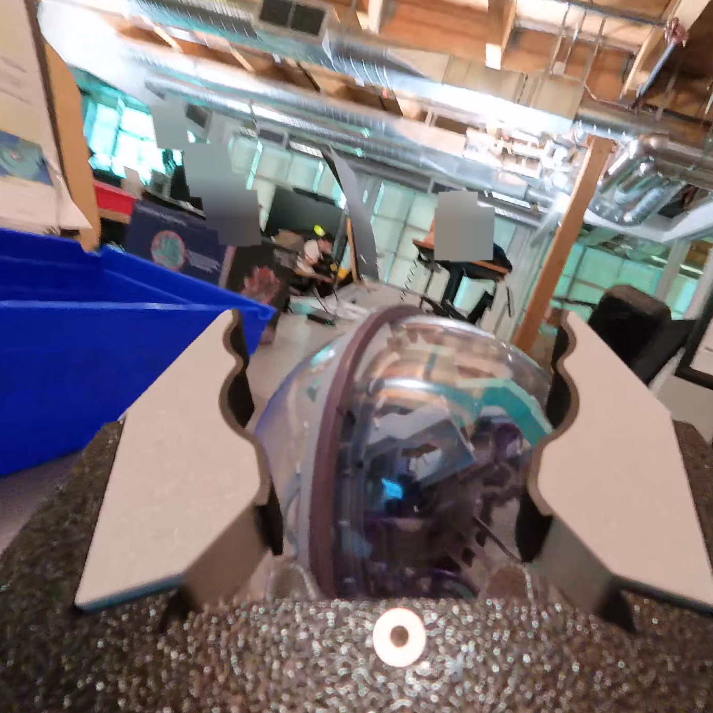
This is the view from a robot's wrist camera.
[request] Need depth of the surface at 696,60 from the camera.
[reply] 124.0 inches.
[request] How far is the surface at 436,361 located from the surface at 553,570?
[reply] 3.9 inches.
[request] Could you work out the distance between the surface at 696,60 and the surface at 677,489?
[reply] 190.4 inches.
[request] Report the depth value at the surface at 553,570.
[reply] 2.6 inches.
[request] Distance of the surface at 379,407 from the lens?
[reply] 5.7 inches.
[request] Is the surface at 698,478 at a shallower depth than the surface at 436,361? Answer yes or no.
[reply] Yes.
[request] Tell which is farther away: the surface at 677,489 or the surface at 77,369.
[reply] The surface at 77,369.
